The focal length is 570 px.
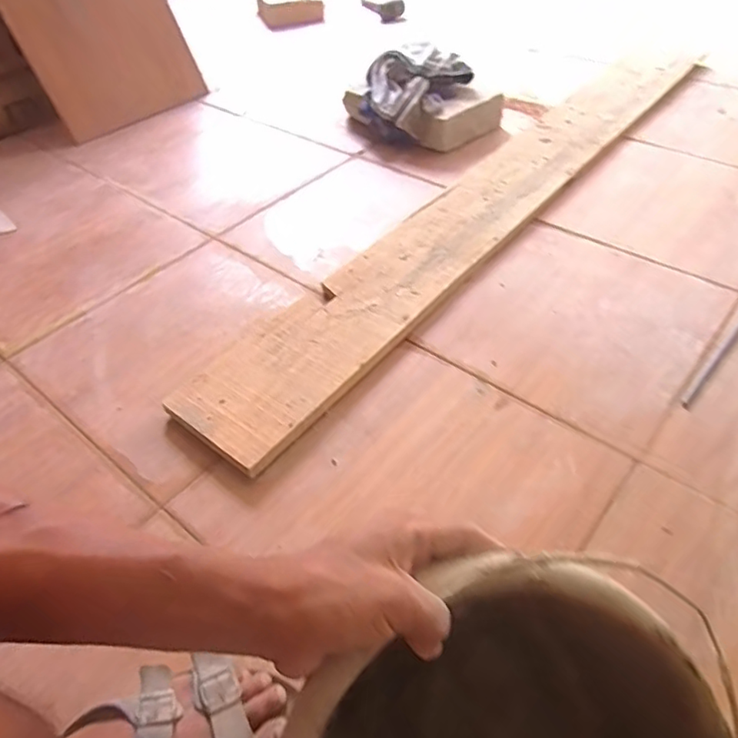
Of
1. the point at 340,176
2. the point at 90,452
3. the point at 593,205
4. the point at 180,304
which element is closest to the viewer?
the point at 90,452

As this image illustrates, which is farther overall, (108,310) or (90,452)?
(108,310)

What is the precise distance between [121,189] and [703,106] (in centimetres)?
125.8

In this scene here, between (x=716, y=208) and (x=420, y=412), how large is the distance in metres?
0.686

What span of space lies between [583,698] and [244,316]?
678 millimetres

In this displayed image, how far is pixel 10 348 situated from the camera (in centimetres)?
85.3

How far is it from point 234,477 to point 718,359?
650 millimetres

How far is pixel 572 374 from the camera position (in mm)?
760

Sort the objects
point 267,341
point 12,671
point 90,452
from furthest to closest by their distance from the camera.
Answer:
point 267,341, point 90,452, point 12,671

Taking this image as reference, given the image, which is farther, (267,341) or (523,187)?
(523,187)

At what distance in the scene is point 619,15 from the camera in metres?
1.983

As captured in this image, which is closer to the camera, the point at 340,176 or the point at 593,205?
the point at 593,205

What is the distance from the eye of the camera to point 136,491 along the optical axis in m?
0.677

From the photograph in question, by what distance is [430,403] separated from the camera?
74.3 centimetres

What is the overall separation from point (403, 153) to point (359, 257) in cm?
37.5

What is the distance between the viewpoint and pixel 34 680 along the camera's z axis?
0.538 metres

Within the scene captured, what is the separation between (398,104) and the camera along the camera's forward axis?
1174 mm

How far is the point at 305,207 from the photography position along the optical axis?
1073 millimetres

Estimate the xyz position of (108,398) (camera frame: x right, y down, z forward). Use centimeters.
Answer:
(-35.3, 4.0, 77.0)

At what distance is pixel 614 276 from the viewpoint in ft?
2.918

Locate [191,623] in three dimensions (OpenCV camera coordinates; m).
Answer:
(-0.086, 0.123, 0.275)

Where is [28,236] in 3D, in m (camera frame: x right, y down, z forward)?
(-0.631, -0.246, 1.057)

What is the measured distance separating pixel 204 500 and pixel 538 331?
50.8 centimetres
